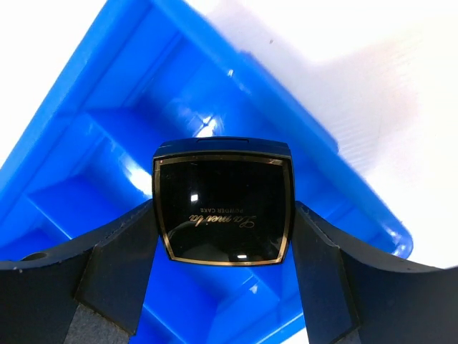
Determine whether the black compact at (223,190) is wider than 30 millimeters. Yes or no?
Yes.
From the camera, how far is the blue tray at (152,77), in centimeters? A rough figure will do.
21 centimeters.
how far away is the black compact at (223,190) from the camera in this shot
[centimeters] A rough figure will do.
13 centimeters.
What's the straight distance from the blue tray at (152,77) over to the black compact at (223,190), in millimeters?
131 millimeters.
